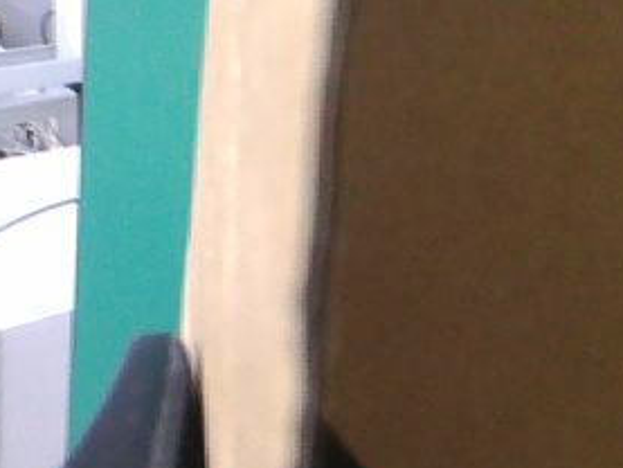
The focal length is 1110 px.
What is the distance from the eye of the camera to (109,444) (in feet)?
0.303

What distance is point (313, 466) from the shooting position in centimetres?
9.1

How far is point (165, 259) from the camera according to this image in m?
0.546

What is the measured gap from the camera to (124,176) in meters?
0.562

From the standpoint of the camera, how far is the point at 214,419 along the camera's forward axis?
0.105 meters

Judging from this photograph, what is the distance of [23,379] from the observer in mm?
1552

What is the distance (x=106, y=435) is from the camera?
9.4 centimetres

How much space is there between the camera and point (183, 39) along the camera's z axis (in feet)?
1.592

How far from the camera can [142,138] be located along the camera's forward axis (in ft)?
1.763
